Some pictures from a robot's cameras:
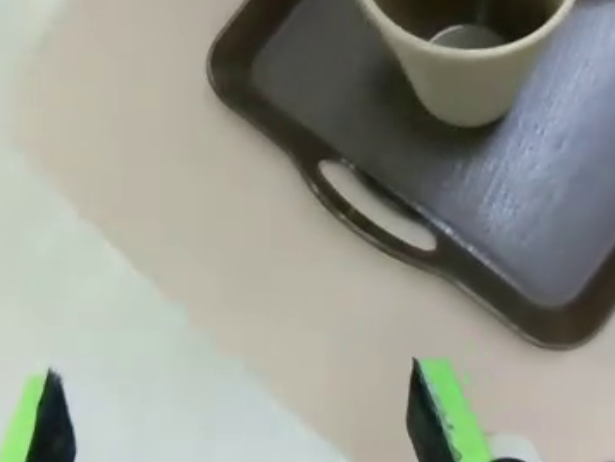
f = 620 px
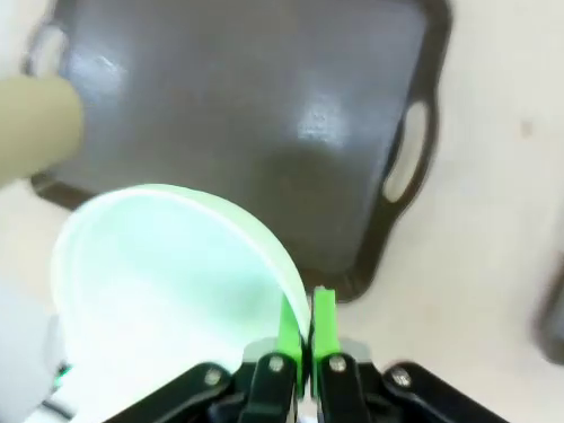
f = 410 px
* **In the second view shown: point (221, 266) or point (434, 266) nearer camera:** Point (221, 266)
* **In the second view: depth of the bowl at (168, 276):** 0.5 ft
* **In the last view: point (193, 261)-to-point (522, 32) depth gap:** 0.4 ft
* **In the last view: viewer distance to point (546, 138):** 1.0 ft
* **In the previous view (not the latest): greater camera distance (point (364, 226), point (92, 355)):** Point (92, 355)
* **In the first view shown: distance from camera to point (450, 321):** 1.2 ft
